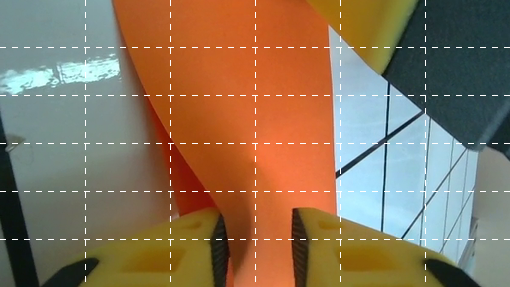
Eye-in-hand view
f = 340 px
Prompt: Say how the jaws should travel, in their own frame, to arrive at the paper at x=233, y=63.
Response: 9 mm left, 35 mm up, 32 mm forward

